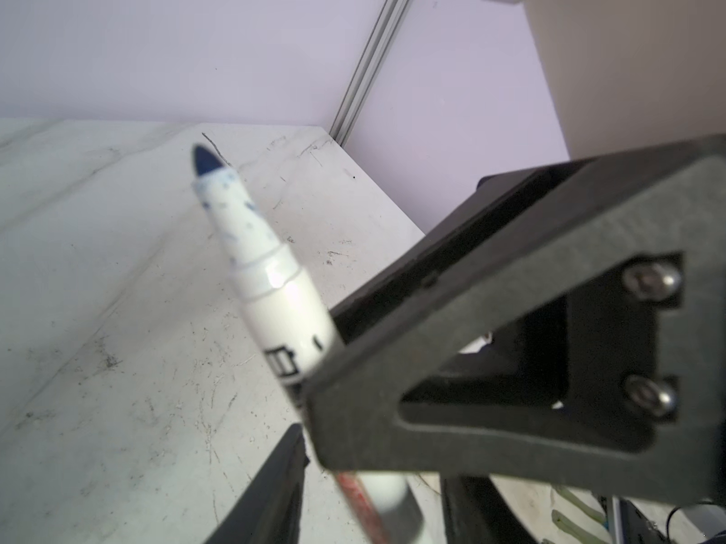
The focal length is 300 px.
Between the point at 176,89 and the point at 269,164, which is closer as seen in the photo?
the point at 176,89

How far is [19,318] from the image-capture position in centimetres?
21.7

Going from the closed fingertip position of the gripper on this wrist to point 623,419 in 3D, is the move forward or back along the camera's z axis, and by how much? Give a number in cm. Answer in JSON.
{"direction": "back", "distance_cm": 3.7}

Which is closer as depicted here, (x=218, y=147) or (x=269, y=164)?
(x=218, y=147)

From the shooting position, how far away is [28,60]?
11.29 inches

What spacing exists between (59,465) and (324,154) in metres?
0.507

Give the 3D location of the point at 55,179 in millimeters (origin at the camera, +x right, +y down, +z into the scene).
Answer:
(-277, -78, 288)

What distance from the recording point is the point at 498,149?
527 millimetres

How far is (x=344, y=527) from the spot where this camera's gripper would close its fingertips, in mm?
192

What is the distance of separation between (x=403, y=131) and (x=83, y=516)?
0.633m

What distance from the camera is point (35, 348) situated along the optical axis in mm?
212

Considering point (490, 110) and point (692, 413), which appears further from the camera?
point (490, 110)

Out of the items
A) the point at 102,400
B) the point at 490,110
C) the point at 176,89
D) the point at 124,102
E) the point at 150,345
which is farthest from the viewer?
the point at 490,110

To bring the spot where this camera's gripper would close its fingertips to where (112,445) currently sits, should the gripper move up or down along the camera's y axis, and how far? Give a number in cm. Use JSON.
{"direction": "down", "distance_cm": 5.3}

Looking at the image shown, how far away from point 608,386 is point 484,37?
1.944ft

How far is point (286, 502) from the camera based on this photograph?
0.254ft

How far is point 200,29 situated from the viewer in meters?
0.366

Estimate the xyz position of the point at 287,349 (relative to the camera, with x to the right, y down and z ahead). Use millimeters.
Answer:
(-13, 12, 52)

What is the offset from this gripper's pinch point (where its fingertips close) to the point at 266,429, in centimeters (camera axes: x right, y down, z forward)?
(-8.1, 6.8, 15.4)

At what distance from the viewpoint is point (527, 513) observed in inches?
12.18

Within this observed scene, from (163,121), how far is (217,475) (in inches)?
15.65

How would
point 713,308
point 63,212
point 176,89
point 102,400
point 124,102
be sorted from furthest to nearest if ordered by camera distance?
point 176,89 → point 124,102 → point 63,212 → point 102,400 → point 713,308

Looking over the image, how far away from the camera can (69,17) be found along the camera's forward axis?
0.937 ft

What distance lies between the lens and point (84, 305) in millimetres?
240

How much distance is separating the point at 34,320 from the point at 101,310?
35 millimetres

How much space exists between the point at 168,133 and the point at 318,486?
0.415 meters

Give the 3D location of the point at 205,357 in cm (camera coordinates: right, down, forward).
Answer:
(-12.9, 6.6, 26.0)
